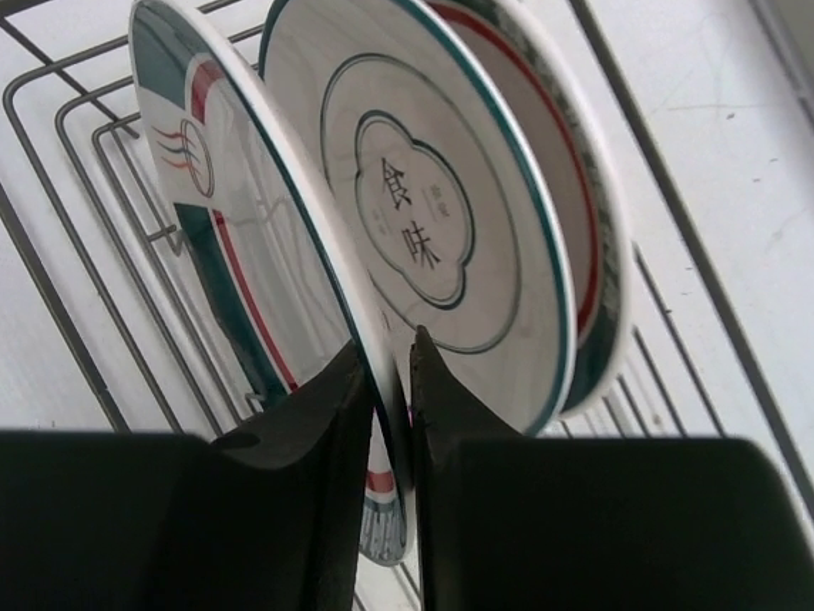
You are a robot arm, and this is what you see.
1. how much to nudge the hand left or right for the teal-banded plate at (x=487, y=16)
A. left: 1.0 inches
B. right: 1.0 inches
B
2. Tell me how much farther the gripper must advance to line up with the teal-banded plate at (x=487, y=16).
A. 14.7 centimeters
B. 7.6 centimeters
B
